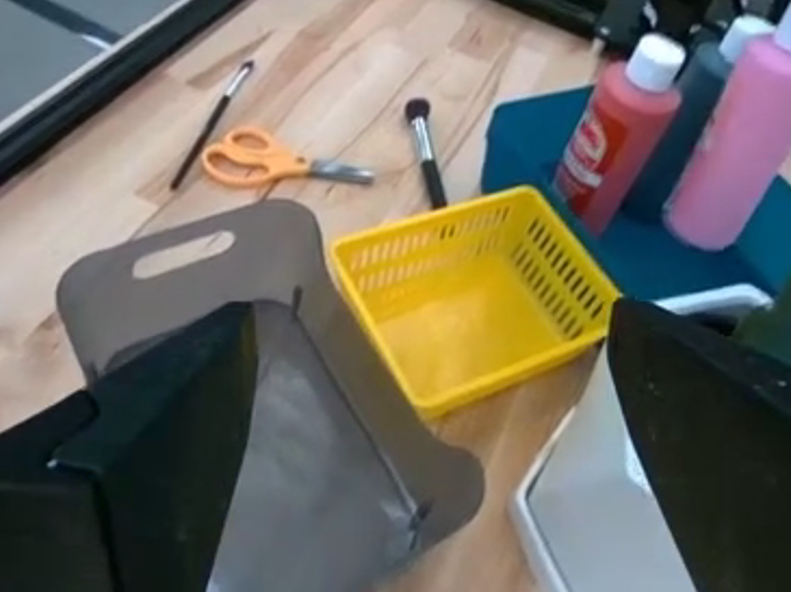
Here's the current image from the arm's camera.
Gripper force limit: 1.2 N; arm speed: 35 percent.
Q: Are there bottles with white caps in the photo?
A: Yes, there are bottles with white caps.
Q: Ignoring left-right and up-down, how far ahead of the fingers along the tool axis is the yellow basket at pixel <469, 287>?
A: 33.2cm
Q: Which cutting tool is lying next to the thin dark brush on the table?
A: The scissors
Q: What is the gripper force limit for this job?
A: The gripper force limit is 1.2 N.
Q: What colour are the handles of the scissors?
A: The scissors have orange handles.
